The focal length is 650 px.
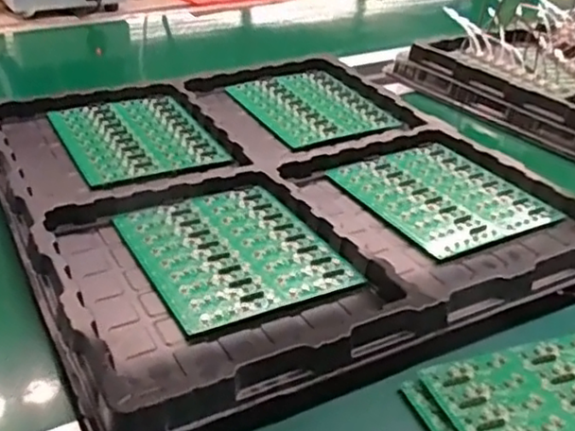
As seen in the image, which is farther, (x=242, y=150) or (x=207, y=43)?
(x=207, y=43)

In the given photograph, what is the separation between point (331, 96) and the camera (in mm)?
932

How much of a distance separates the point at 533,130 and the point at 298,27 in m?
0.980

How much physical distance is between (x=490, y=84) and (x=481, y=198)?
0.332 meters

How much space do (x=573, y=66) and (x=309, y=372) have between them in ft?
2.556

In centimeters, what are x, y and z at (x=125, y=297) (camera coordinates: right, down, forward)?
(-13.8, 7.0, 54.1)

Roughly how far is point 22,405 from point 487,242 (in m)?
0.791

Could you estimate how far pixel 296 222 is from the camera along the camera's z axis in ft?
2.160

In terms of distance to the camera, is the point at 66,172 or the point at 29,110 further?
the point at 29,110

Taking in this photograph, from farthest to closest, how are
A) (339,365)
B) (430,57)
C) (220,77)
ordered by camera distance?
(430,57) → (220,77) → (339,365)

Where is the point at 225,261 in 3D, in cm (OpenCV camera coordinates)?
(-5.7, 4.2, 58.6)

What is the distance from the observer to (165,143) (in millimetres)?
778

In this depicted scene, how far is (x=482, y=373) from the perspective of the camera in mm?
520

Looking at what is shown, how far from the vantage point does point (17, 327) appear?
952 millimetres

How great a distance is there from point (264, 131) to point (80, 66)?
655 mm

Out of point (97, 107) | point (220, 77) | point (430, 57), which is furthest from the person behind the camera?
point (430, 57)

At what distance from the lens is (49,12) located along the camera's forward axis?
4.215 ft

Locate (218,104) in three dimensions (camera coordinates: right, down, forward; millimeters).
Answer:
(-95, -153, 888)

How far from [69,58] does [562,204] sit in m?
0.990

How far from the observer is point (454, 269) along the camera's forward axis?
615 millimetres

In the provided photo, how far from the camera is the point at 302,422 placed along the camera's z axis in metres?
0.486

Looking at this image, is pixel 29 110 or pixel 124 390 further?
pixel 29 110

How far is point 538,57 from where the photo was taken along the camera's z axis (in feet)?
3.307
